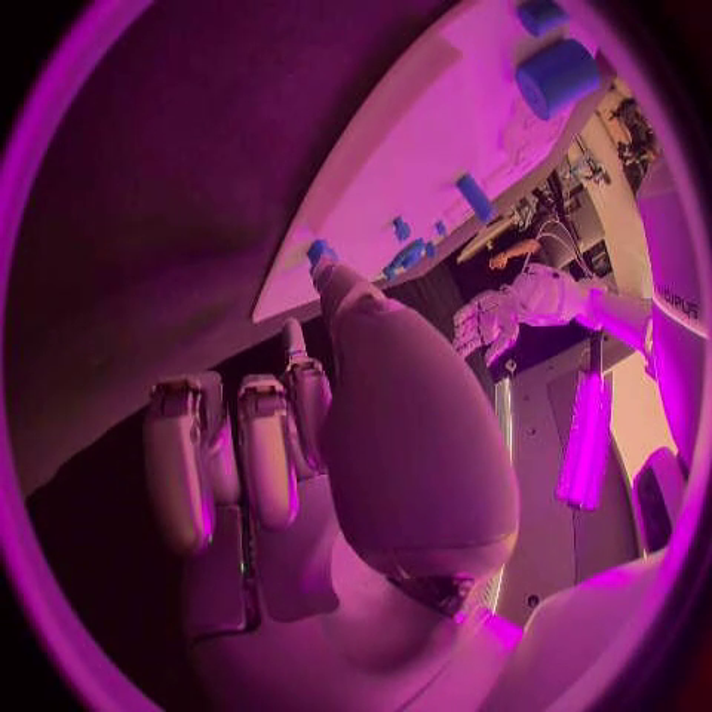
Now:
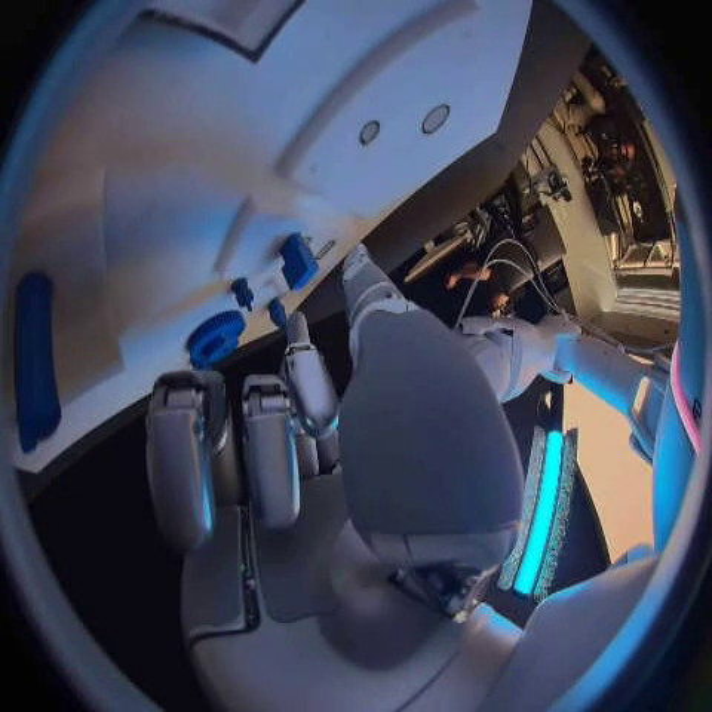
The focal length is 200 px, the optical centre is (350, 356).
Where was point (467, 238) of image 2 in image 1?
[515, 219]
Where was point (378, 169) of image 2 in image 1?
[502, 183]
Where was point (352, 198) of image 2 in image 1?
[490, 193]
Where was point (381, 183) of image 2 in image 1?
[500, 188]
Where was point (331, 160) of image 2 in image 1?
[496, 181]
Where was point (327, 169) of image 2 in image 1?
[493, 183]
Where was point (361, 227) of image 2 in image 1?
hidden
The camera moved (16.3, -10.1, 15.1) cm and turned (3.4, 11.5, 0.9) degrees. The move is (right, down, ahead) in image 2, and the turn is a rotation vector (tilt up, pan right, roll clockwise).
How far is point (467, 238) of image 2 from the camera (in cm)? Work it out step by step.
Same point in image 1: (515, 219)
Lens distortion: too large to triangulate
Depth ≈ 125.8 cm
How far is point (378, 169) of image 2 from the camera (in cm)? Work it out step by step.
Same point in image 1: (502, 183)
Lens distortion: too large to triangulate
Depth ≈ 11.2 cm
